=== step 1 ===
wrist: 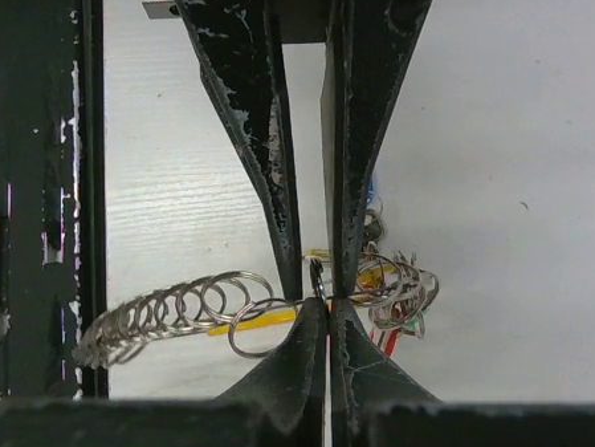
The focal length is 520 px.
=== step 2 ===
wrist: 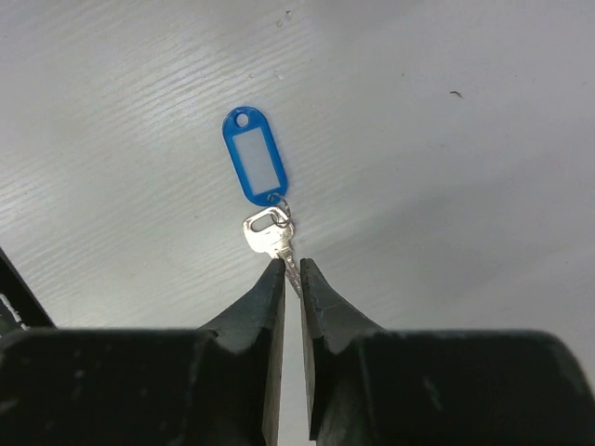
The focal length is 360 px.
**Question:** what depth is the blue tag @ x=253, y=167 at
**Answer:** 18 centimetres.

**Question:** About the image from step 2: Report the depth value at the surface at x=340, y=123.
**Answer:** 17 centimetres.

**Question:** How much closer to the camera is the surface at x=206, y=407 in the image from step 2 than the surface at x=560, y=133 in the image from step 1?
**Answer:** 26 centimetres.

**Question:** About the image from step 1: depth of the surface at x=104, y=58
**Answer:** 32 centimetres.

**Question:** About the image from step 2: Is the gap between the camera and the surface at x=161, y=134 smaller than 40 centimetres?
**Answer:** Yes.

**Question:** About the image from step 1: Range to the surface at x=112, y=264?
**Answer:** 30 centimetres.

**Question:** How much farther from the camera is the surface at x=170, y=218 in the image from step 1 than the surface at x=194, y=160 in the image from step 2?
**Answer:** 13 centimetres.

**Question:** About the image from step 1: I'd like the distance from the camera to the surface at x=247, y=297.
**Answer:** 29 centimetres.

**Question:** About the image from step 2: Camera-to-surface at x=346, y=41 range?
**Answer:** 16 centimetres.

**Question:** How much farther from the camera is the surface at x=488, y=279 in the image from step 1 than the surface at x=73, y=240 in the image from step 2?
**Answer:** 10 centimetres.

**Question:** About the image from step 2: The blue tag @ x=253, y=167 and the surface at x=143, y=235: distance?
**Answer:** 7 centimetres.

